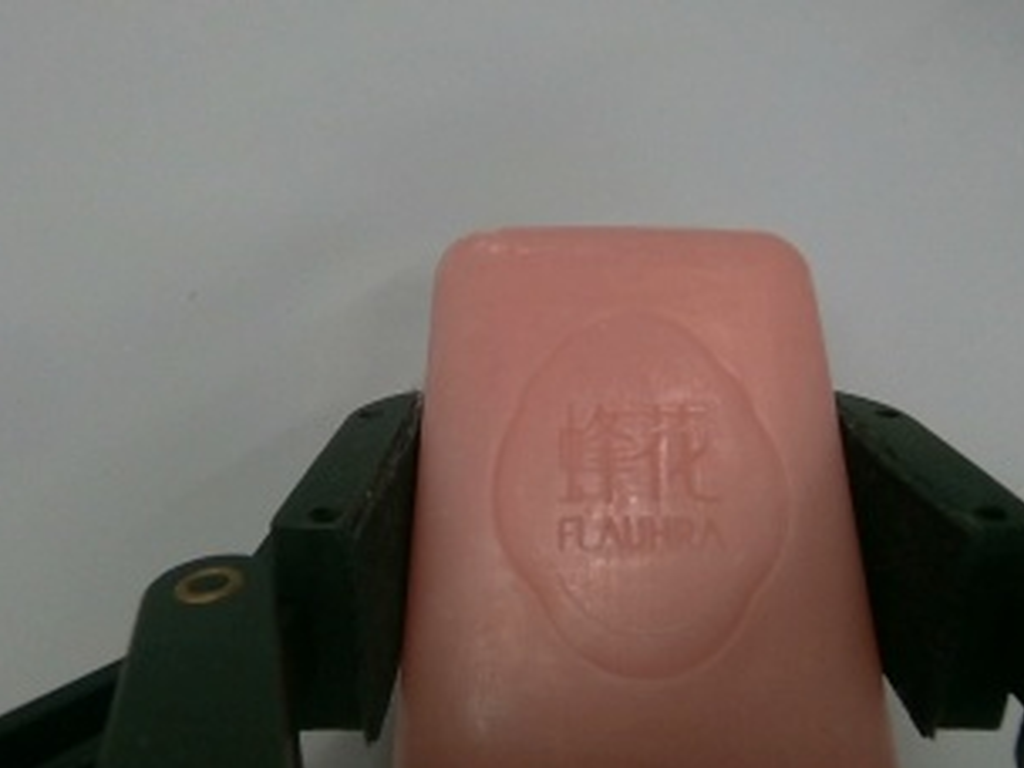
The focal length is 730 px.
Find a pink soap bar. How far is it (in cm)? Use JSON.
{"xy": [645, 665], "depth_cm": 7.4}
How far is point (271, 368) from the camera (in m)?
0.119
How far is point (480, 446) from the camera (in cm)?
8.2
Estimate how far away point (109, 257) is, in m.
0.127
